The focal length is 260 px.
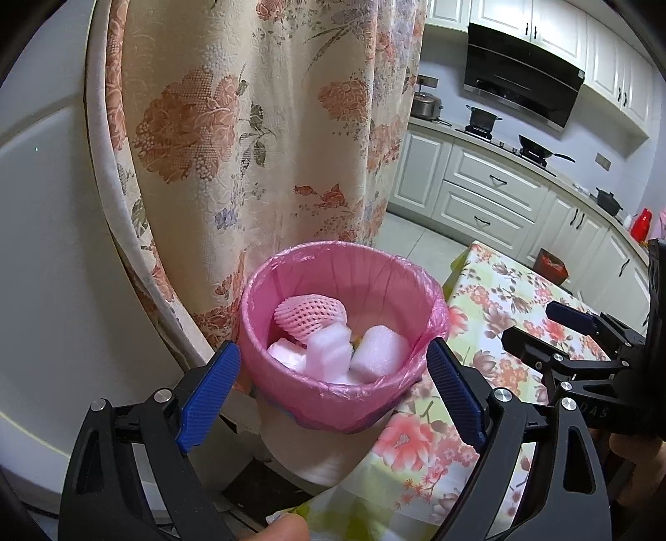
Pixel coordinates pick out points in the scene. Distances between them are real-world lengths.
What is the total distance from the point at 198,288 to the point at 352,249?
9.06 inches

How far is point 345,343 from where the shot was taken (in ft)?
1.04

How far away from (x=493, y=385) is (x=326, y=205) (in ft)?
1.23

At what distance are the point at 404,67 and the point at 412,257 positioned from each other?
4.141 ft

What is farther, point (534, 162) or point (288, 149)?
point (534, 162)

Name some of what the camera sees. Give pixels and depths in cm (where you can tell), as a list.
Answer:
- pink foam fruit net (310, 316)
- pink-lined trash bin (287, 387): 22.1 cm

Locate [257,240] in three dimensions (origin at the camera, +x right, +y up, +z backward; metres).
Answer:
(-0.102, 0.046, -0.329)

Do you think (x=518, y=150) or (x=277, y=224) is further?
(x=518, y=150)

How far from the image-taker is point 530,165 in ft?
3.79

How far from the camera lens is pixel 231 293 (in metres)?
0.26

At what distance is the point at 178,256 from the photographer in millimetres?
195

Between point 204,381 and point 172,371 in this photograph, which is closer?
point 204,381

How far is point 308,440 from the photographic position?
0.31 metres

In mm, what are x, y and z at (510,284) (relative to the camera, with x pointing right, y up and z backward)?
(392, -21, -476)

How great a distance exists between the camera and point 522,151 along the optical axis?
132.2 centimetres

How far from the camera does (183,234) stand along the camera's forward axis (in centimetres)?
18.9

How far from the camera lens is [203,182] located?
176 mm

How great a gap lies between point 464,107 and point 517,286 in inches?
75.30
